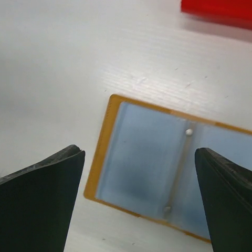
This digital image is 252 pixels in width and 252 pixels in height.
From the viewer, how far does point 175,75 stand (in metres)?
0.21

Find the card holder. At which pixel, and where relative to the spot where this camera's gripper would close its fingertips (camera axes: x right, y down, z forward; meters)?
(185,168), offset (0.044, 0.020, 0.051)

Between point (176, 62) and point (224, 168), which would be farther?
point (176, 62)

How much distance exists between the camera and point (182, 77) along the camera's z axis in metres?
0.21

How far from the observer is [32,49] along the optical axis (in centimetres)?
24.6

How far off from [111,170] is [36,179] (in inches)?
5.11

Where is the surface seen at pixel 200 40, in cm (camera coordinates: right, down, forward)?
(7.0, -8.0, 20.6)

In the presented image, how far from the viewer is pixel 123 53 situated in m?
0.22

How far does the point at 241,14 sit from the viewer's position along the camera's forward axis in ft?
0.57

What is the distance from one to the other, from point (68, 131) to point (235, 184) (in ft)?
0.59

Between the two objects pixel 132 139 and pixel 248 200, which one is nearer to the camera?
pixel 248 200

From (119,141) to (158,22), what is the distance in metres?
0.12

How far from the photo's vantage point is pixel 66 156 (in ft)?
0.41

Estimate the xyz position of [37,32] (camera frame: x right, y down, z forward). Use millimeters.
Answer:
(-93, -99, 245)

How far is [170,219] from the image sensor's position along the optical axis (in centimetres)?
20.3

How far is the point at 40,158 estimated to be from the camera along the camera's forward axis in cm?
23.7

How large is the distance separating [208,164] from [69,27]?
7.82 inches

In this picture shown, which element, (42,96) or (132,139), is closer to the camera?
(132,139)
